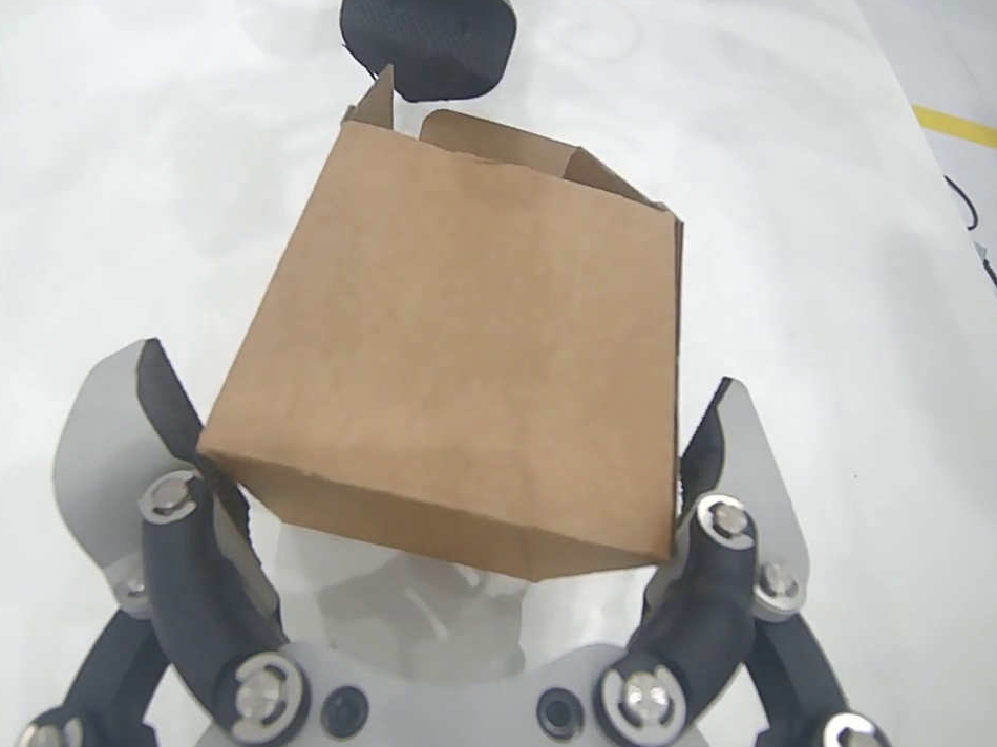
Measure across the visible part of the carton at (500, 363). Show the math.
Real size ≈ 8.2 cm
Endpoints: (275, 272), (677, 434)
Apparent size = √((677 - 275)² + (434 - 272)²) = 433 px
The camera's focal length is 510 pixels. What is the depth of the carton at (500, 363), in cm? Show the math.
Distance from the camera = focal length × real size / apparent size = 510 × 8.2 / 433 = 9.7 cm
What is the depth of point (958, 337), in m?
0.232
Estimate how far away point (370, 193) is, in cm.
10.7
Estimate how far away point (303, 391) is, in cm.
8.5
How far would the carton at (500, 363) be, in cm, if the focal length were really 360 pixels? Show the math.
Distance from the camera = focal length × real size / apparent size = 360 × 8.2 / 433 = 6.8 cm
